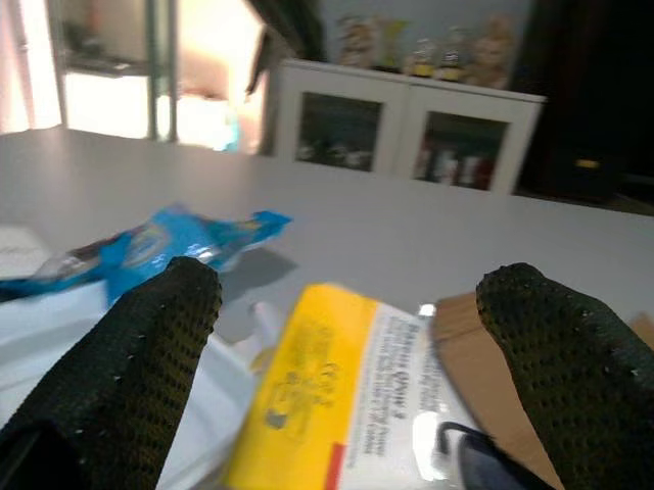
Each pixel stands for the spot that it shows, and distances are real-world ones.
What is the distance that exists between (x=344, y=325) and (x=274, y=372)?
4.7 centimetres

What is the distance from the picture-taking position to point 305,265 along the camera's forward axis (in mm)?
378

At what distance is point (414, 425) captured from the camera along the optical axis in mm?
182

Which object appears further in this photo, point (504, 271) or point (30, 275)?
point (30, 275)

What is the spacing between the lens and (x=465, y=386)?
0.198 meters

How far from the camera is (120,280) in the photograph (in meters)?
0.240

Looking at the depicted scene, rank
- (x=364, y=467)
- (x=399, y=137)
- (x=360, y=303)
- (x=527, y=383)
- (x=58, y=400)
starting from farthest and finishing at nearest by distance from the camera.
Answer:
(x=399, y=137), (x=360, y=303), (x=364, y=467), (x=527, y=383), (x=58, y=400)

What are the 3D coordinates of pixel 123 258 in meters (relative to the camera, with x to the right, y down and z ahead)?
(-0.122, 0.011, 0.250)

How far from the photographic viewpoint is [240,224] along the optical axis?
0.328 meters

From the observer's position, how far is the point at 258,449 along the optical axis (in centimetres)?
15.1

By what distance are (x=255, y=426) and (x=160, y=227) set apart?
0.518 feet

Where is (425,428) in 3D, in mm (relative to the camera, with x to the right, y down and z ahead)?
(43, 82, 183)

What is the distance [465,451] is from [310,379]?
0.242 ft

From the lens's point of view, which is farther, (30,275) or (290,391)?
(30,275)

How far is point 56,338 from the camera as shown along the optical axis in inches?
8.89

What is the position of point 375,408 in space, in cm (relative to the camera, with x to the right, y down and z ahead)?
(2.1, 7.4, 18.3)

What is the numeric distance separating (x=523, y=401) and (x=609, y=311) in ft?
0.085

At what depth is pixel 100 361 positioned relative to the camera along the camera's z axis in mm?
60

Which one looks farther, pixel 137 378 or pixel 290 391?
pixel 290 391

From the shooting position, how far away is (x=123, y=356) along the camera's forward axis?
2.42 inches

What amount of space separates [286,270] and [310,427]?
0.687ft

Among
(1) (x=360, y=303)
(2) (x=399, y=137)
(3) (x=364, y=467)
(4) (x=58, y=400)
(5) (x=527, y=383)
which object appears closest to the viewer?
(4) (x=58, y=400)

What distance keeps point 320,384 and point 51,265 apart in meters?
0.174
